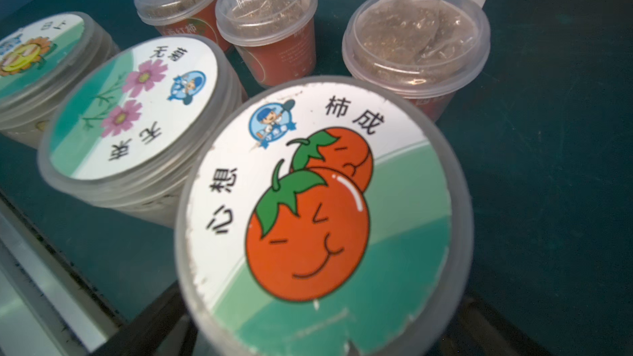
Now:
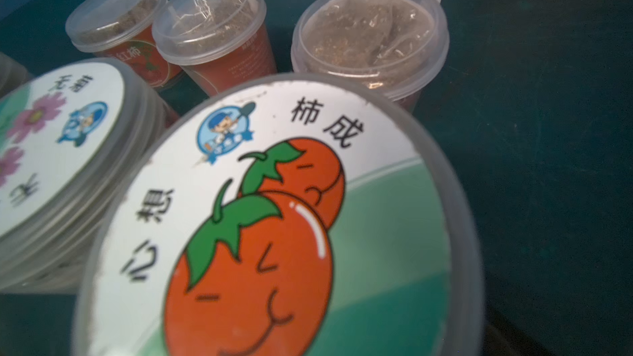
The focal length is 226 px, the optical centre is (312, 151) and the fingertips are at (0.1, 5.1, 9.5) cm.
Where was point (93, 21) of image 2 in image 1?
out of view
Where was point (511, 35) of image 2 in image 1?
[547, 47]
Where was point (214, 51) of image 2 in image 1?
[270, 36]
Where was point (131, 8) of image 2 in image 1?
out of view
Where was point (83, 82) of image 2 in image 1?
[180, 53]
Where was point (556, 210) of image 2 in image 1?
[568, 211]
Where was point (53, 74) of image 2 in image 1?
[150, 44]
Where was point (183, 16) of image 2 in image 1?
[243, 1]
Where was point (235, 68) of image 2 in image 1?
[284, 53]
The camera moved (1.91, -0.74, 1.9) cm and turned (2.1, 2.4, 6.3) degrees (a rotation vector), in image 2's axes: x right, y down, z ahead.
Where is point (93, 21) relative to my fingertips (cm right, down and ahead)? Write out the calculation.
Match in image 1: out of view, so can't triangulate
Depth: about 19.0 cm
Right of the camera: about -18.6 cm
Down from the camera: about -10.2 cm
Offset = (right, down, depth) - fingertips = (-18.6, -10.2, 19.0) - (0.1, 5.1, 9.5) = (-18.7, -15.3, 9.5) cm
Between the fingers? no
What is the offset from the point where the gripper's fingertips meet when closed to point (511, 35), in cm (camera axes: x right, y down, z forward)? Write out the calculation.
Match in image 1: (547, 47)
Lens distortion: small
With the camera's turn undone = (547, 47) rotated by (-2.1, -2.4, -6.3) degrees = (513, 38)
Parallax in y = 38 - 35 = 3 px, too small to triangulate
Depth: about 18.6 cm
Right of the camera: about 16.5 cm
Down from the camera: about -8.9 cm
Offset = (right, down, depth) - fingertips = (16.5, -8.9, 18.6) - (0.1, 5.1, 9.5) = (16.4, -14.0, 9.1) cm
Between the fingers? no
